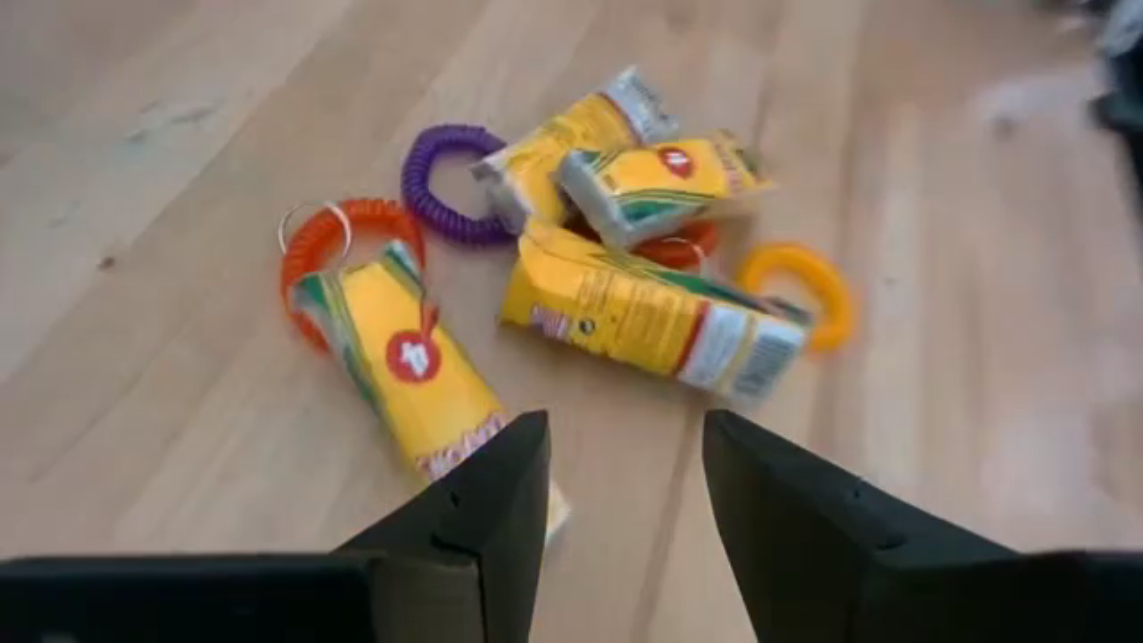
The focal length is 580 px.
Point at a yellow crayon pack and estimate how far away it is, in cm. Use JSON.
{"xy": [649, 315], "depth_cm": 17.4}
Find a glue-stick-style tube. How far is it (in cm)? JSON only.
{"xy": [415, 375], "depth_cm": 14.9}
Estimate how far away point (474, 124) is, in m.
0.23
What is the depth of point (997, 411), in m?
0.24
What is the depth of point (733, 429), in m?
0.10
